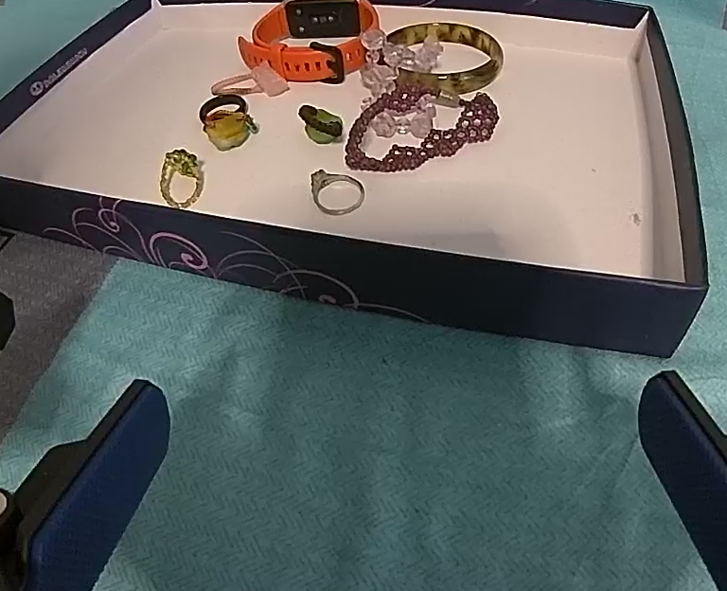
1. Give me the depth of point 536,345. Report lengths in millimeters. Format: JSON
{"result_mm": 161}
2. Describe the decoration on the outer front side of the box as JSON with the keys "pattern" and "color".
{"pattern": "curling swirls", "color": "pink-purple"}
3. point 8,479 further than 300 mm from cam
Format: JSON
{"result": false}
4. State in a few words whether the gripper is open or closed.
Open, with jaws wide apart
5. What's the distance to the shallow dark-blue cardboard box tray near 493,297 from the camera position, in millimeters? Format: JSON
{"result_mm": 152}
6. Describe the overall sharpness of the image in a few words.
Somewhat soft and grainy
